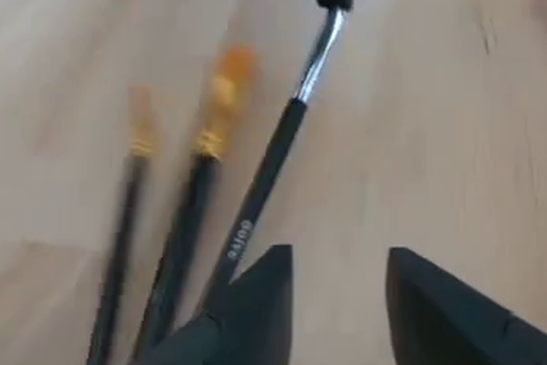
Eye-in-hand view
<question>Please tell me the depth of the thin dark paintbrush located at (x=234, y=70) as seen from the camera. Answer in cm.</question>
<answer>20.0</answer>
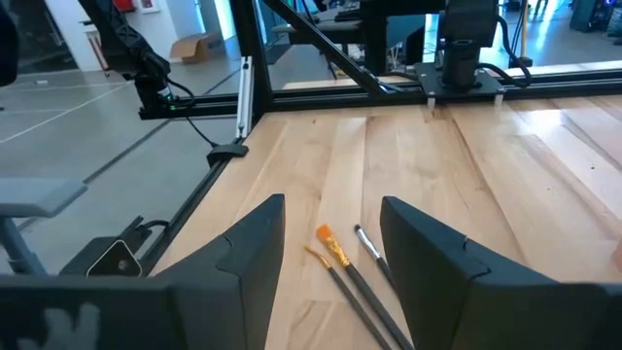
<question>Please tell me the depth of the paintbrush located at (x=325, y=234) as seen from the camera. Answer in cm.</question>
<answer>30.7</answer>
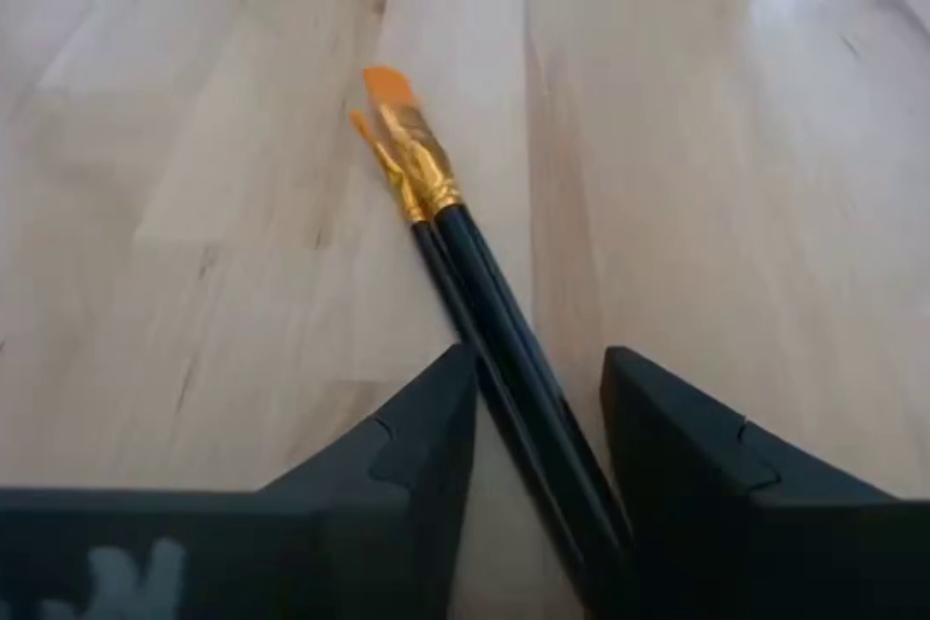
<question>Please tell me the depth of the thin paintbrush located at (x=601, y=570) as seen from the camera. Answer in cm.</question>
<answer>8.8</answer>
